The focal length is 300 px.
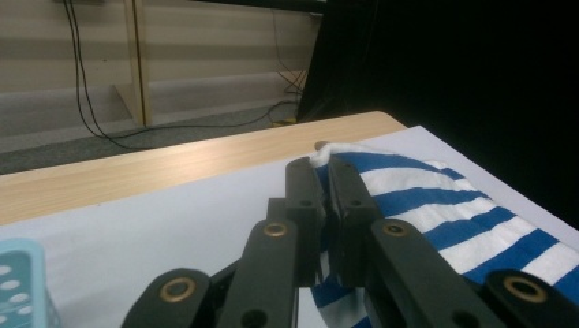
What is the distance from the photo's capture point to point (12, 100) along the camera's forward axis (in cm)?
132.0

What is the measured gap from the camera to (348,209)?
0.253 ft

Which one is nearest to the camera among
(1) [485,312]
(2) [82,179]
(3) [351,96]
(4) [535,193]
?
(1) [485,312]

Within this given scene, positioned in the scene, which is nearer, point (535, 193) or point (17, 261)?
point (17, 261)

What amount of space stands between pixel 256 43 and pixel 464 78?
95.7 cm

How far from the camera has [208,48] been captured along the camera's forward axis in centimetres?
138.4

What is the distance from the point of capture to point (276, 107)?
1.89 meters

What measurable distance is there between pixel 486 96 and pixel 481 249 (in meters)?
1.08

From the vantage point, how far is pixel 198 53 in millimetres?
1374

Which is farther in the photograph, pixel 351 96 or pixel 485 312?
pixel 351 96

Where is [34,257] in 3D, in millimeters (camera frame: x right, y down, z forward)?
(-153, 56, 176)

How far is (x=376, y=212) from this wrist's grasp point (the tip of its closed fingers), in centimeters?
3.8

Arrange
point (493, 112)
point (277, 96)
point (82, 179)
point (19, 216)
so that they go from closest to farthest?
point (19, 216), point (82, 179), point (493, 112), point (277, 96)

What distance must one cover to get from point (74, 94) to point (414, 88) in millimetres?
1605

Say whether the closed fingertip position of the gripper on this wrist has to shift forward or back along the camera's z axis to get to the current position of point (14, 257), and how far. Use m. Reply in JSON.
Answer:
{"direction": "forward", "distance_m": 0.065}

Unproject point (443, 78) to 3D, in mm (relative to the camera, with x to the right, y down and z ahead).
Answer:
(584, -323, 1124)

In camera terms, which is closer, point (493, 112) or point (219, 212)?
point (219, 212)

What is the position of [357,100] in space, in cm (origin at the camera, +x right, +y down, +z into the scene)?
(34.1, -32.0, 150.7)

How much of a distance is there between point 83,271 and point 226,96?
1673 millimetres

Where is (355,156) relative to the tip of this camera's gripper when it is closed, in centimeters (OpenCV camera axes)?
(2.4, -1.1, 3.7)

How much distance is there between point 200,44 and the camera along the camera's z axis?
4.434ft

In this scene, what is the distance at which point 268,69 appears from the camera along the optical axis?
162.7 centimetres

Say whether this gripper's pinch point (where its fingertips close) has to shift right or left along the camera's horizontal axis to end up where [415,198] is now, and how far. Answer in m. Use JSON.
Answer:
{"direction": "right", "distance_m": 0.042}

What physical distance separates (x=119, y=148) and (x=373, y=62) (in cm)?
120.7

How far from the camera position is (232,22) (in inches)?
53.66

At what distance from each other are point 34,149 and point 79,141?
0.15 meters

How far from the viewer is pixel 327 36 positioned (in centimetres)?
129.0
